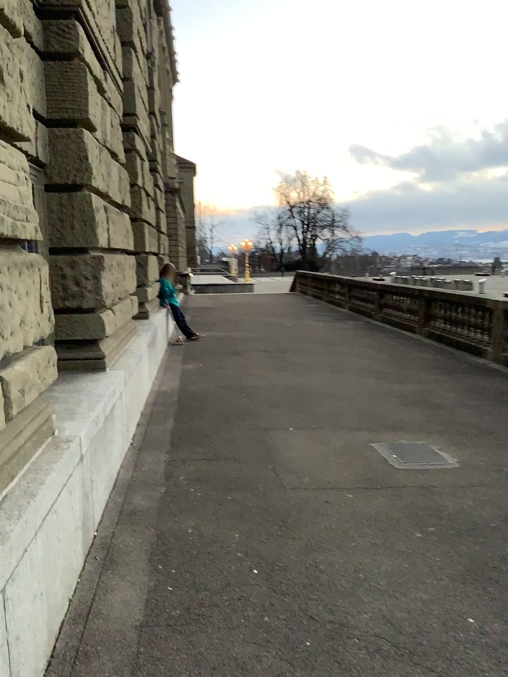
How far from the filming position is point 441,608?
279 cm

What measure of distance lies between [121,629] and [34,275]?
1.70m

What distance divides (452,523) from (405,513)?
0.31m

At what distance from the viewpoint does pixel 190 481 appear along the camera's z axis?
425 centimetres

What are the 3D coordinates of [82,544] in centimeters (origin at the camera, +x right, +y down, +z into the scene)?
(-88, 111, 291)

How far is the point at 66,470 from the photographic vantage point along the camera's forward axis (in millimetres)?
2691

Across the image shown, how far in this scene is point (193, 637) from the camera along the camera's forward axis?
2551 millimetres

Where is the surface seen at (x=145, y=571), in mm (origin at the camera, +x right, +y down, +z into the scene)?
(-582, 1303, 3055)

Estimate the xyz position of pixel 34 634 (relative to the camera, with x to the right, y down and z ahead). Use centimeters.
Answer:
(-84, 117, 218)

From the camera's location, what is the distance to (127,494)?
13.1 ft

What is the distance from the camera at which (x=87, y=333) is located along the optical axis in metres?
4.73

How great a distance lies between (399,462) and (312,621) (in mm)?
2272

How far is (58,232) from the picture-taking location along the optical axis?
14.9 feet

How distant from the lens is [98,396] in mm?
4109

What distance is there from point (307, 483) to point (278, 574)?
1.25 meters

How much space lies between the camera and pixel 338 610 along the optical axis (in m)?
2.75

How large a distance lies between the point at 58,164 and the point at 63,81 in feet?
2.31

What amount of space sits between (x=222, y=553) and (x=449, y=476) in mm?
2131
